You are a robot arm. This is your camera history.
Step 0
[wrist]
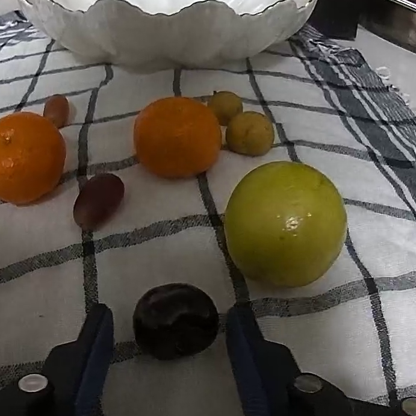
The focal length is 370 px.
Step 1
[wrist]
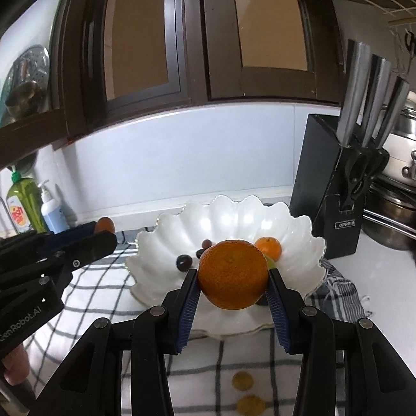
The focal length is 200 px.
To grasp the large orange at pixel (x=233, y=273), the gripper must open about 1.6 inches.
